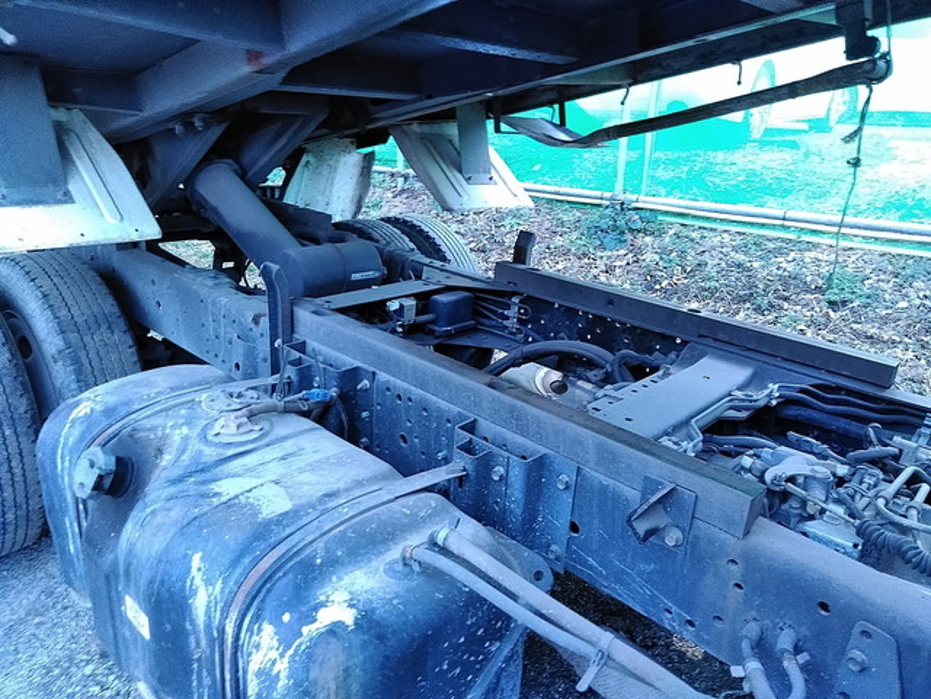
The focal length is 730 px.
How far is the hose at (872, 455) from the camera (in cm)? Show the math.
Endpoints: (846, 459), (898, 450)
Actual size ≈ 9.3 cm
Apparent size = √((898 - 846)² + (459 - 450)²) = 53 px
Depth = focal length · actual size / apparent size = 730 · 9.3 / 53 = 128.1 cm
